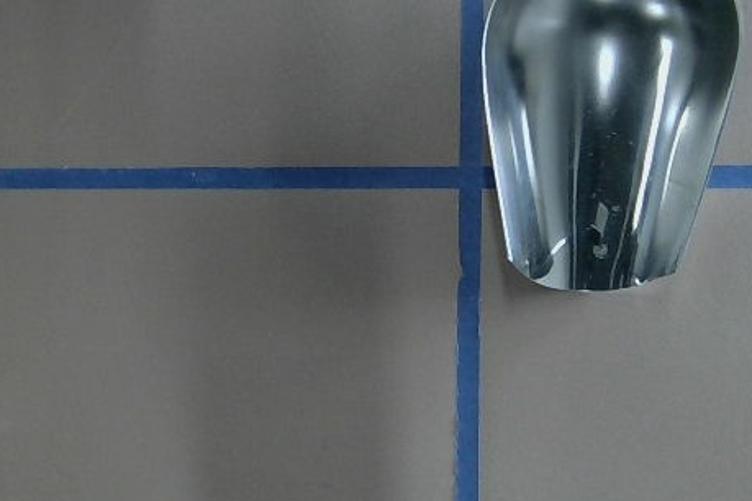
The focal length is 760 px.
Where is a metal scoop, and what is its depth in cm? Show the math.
Location: (611, 35)
Opposite edges: (484, 66), (734, 66)
Size in the image = 734 - 484 = 250 px
Actual size ≈ 9.5 cm
Depth = focal length · actual size / size in the image = 760 · 9.5 / 250 = 28.9 cm
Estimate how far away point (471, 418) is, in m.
0.335
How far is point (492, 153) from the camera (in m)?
0.331
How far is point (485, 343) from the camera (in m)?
0.335
